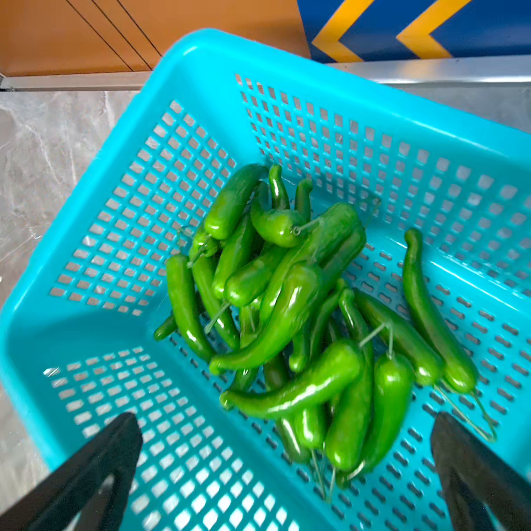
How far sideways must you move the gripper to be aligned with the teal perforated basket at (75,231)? 15.2 cm to the left
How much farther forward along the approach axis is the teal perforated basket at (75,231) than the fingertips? about 13.7 cm
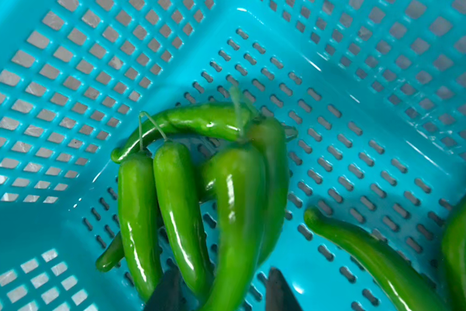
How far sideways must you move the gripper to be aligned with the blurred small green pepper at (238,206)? 0.6 cm to the right
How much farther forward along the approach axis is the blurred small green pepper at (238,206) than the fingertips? about 4.1 cm
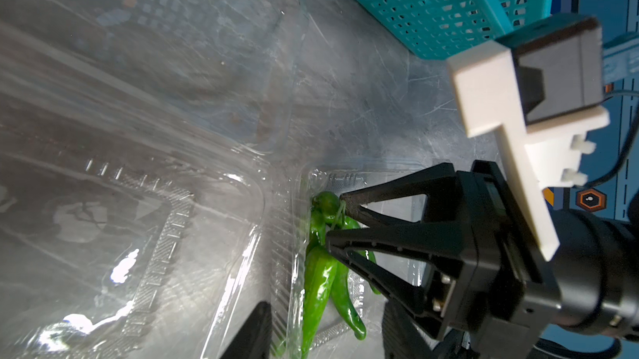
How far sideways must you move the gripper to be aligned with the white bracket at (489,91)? 6.4 cm to the right
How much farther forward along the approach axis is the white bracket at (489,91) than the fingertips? about 4.4 cm
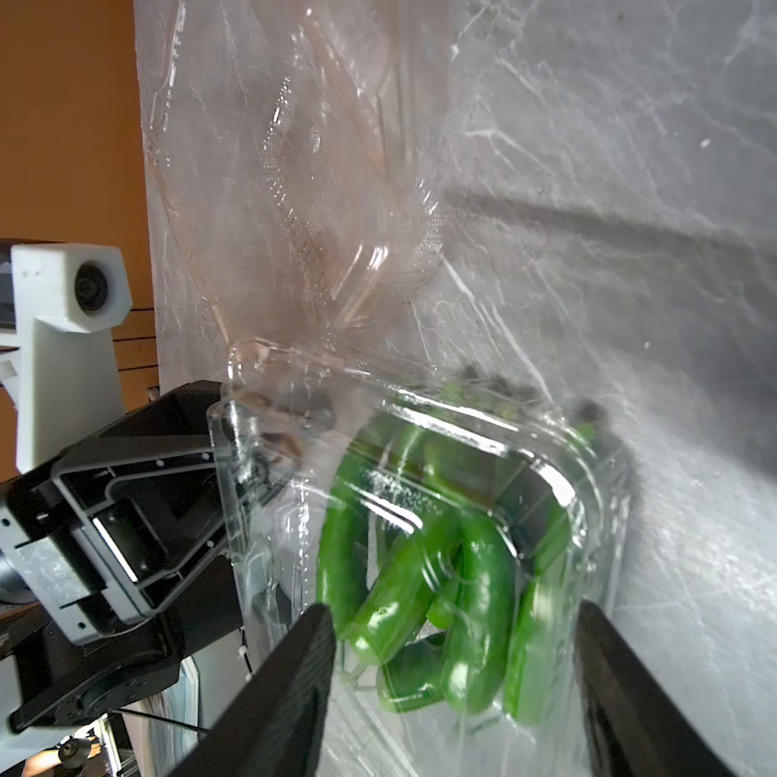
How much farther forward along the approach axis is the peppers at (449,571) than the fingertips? about 3.9 cm
